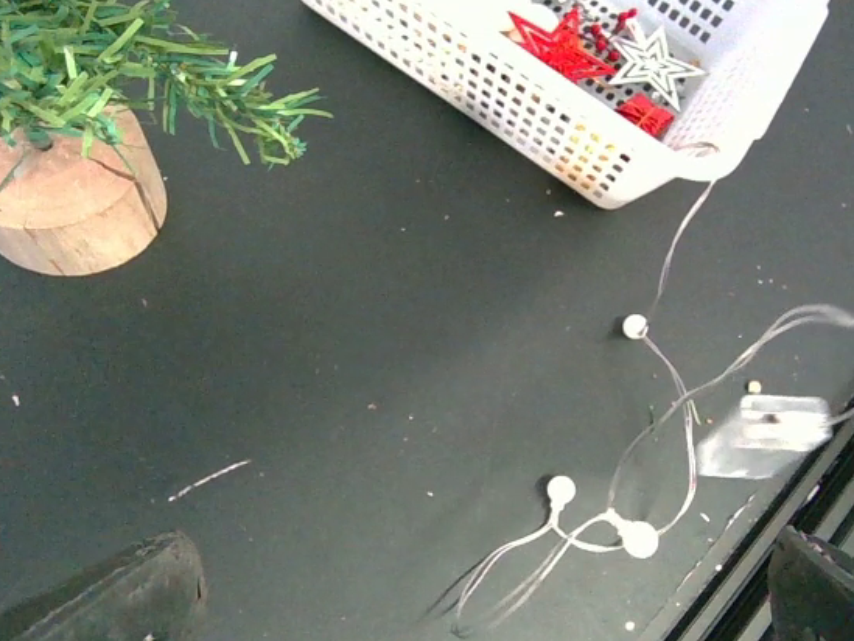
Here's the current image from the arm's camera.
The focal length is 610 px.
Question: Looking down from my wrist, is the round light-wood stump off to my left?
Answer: yes

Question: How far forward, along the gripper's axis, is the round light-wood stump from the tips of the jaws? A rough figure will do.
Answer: Estimated 0.22 m.

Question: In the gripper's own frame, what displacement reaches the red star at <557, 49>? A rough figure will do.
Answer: Shift 0.05 m to the right, 0.08 m up and 0.43 m forward.

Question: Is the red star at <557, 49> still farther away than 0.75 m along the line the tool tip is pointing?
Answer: no

